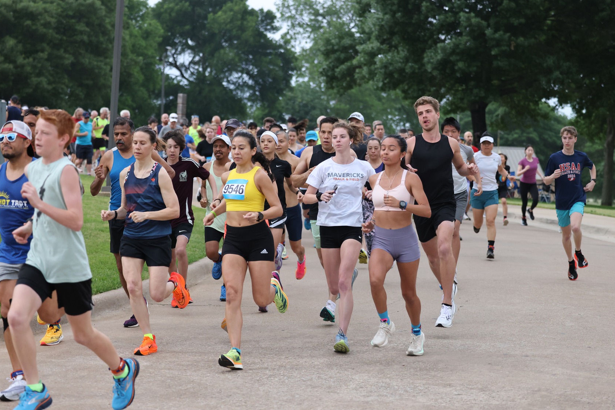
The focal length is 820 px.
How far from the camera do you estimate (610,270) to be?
12927 millimetres

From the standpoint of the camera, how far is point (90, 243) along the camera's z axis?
12398 mm

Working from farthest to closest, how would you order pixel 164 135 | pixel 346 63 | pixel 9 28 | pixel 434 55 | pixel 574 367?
pixel 9 28 > pixel 346 63 > pixel 434 55 > pixel 164 135 > pixel 574 367

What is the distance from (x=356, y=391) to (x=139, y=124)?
69.2 metres

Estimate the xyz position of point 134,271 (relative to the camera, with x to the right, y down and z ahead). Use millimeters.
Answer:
(-1505, 577, 7173)

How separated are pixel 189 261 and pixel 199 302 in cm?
245

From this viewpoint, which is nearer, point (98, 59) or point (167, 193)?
point (167, 193)

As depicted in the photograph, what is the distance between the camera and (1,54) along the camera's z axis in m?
49.8

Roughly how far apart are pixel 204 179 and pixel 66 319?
2.27 meters

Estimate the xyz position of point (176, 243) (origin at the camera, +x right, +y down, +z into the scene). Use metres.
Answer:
(-1.47, 0.43, 9.25)

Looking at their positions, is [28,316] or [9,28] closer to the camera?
[28,316]

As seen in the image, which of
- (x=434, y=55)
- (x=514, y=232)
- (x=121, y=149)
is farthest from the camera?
(x=434, y=55)

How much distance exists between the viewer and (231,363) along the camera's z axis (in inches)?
247

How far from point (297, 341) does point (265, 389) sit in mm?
1758

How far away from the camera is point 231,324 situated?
21.5 feet

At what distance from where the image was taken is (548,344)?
7.38 m

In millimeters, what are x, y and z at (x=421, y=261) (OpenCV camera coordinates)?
(1896, 950, 13560)

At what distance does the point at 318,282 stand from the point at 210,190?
2.17 m

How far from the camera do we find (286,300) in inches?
323

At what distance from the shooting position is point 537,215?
1048 inches

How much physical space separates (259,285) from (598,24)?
29.7 metres

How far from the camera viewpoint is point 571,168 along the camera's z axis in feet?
38.2
